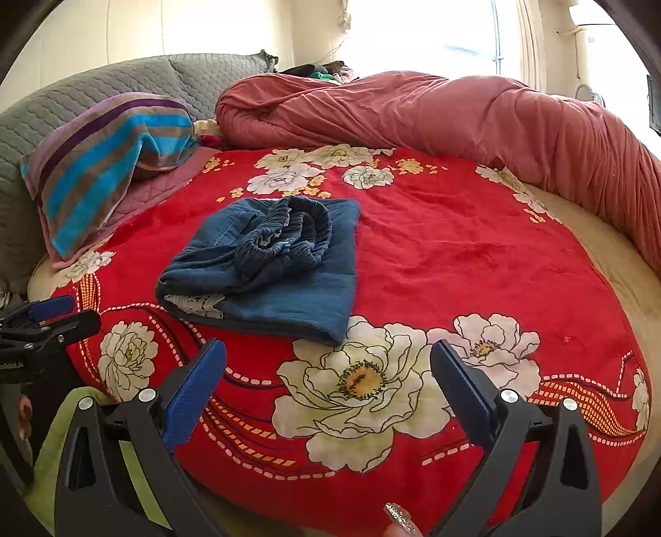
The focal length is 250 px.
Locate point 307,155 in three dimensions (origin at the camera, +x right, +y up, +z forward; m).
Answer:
(-0.053, 0.305, 0.617)

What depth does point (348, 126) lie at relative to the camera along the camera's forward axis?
0.612 m

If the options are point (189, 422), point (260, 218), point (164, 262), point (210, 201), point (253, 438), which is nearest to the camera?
point (189, 422)

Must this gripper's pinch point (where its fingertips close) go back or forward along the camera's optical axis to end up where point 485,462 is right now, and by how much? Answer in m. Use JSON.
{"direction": "back", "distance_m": 0.090}

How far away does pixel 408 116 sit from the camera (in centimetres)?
54.8

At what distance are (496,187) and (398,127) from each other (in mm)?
297

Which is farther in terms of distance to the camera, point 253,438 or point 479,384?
point 253,438

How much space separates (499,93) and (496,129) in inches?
5.68

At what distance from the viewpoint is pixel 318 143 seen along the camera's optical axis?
694 mm

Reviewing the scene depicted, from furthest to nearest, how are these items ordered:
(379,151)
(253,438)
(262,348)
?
1. (379,151)
2. (262,348)
3. (253,438)

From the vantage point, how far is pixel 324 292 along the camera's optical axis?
0.212 m

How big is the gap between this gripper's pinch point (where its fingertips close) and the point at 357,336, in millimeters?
68

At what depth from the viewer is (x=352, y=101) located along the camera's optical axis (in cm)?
61.6

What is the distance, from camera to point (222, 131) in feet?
2.537

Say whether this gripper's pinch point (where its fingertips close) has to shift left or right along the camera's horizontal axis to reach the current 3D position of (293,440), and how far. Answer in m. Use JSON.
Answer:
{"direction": "left", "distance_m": 0.024}

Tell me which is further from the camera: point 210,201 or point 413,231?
point 210,201

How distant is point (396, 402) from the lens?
0.488ft

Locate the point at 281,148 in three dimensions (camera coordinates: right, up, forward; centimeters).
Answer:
(-13.4, 35.8, 67.0)

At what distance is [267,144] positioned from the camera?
73.3 centimetres

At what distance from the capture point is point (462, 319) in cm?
19.8

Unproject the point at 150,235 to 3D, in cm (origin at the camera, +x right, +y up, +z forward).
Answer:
(-32.7, 6.7, 38.2)

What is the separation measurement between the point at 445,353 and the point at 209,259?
0.673 feet

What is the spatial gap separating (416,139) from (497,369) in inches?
23.44

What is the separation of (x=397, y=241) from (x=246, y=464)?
282 mm

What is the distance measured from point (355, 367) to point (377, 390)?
22mm

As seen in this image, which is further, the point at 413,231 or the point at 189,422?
the point at 413,231

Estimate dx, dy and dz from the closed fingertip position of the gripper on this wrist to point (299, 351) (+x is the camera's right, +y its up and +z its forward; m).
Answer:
(-0.023, -0.024, 0.058)
